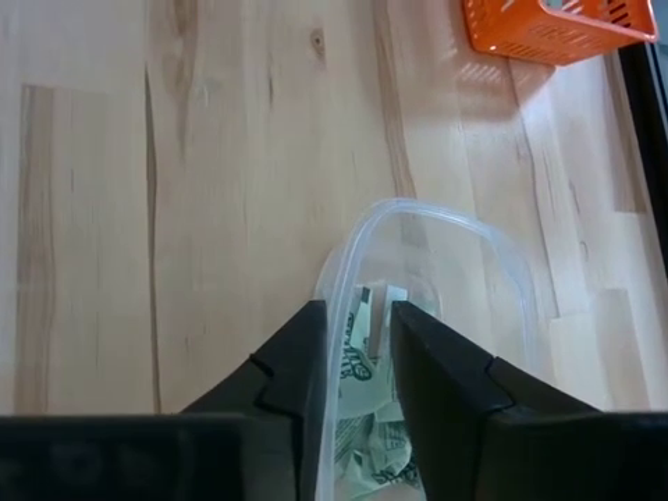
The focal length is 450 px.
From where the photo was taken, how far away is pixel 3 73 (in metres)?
0.163

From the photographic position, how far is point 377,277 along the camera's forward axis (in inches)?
8.70

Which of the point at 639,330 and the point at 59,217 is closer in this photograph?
the point at 59,217

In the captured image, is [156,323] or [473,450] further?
[156,323]

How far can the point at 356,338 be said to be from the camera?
193mm

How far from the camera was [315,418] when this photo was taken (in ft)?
0.255

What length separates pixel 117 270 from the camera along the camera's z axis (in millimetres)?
169

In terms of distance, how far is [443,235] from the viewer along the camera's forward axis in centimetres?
24.5

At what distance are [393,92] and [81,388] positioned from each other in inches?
8.00

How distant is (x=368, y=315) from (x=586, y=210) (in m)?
0.195

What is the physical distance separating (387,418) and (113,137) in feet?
0.512

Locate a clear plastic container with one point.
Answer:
[494, 251]

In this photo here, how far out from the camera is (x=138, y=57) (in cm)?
18.7

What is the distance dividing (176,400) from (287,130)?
127 mm

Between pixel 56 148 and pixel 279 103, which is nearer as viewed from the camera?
pixel 56 148

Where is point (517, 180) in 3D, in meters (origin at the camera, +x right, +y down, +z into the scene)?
(0.113, -0.044, 0.282)

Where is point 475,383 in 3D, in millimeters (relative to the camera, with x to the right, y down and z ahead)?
(22, 20, 69)

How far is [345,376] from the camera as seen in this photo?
0.584 ft
